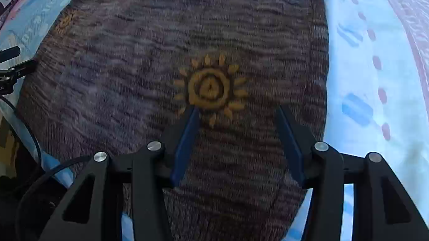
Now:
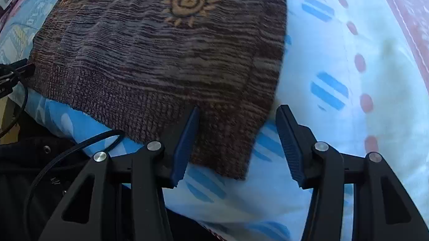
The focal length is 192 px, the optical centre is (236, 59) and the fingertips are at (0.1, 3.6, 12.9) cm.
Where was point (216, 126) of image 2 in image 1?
[239, 240]
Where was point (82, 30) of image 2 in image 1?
[78, 85]
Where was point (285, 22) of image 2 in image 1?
[323, 131]
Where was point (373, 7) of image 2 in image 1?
[409, 100]
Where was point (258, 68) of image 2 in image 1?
[288, 185]
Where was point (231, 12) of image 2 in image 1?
[263, 114]
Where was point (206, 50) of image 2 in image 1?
[232, 165]
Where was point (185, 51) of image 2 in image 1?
[206, 159]
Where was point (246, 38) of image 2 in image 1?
[278, 151]
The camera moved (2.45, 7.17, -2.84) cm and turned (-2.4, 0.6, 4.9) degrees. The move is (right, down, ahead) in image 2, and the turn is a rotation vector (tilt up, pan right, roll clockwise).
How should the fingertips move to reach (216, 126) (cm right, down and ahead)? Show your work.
In image 1: (239, 240)
Lens distortion: too large to triangulate
Depth ~ 11.9 cm
Right of the camera ~ -1.3 cm
Down from the camera ~ 4.4 cm
Offset = (right, down, depth) - fingertips = (-1.3, 4.4, 11.9) - (0.1, 3.6, 12.9) = (-1.4, 0.8, -1.0) cm
Is that point where the fingertips would close? yes
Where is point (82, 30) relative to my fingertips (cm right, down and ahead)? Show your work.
In image 1: (78, 85)
Lens distortion: too large to triangulate
Depth ~ 17.5 cm
Right of the camera ~ -18.8 cm
Down from the camera ~ -3.6 cm
Offset = (right, down, depth) - fingertips = (-18.8, -3.6, 17.5) - (0.1, 3.6, 12.9) = (-18.9, -7.2, 4.6) cm
Is that point where the fingertips would close? no
